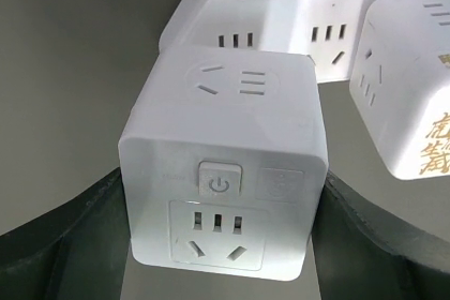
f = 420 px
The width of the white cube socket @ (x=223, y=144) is 58 mm.
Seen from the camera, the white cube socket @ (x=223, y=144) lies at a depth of 113 mm.
